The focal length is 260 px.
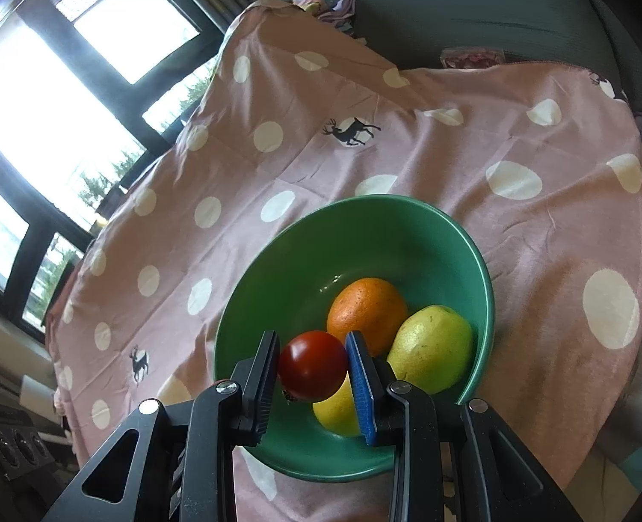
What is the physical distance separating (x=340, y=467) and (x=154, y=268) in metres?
0.522

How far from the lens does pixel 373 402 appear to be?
0.230 feet

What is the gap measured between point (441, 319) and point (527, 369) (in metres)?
0.080

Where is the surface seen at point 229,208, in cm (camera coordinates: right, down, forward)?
(-17.6, -10.3, 48.0)

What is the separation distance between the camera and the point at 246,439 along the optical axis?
6.1 centimetres

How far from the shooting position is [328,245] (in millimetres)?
232

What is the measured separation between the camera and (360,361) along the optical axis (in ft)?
0.300

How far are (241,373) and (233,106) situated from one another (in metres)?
0.583

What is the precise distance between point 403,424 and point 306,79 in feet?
1.756

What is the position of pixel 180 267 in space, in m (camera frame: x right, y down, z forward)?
(-0.272, 0.011, 0.464)

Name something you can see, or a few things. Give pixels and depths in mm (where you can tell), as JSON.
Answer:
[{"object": "yellow-green pear", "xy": [432, 347], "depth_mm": 131}, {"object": "yellow lemon", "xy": [337, 410], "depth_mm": 140}, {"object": "black speaker", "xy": [14, 447]}, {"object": "green bowl", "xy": [421, 225], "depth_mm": 172}]

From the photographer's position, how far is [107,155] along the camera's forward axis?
0.849 meters

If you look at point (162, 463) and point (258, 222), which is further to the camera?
point (258, 222)

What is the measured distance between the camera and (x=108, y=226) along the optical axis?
1.629 ft

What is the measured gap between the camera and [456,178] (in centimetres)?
26.3

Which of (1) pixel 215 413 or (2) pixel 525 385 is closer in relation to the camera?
(1) pixel 215 413

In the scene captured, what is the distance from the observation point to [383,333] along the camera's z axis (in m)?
0.163

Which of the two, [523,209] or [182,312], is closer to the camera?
[523,209]
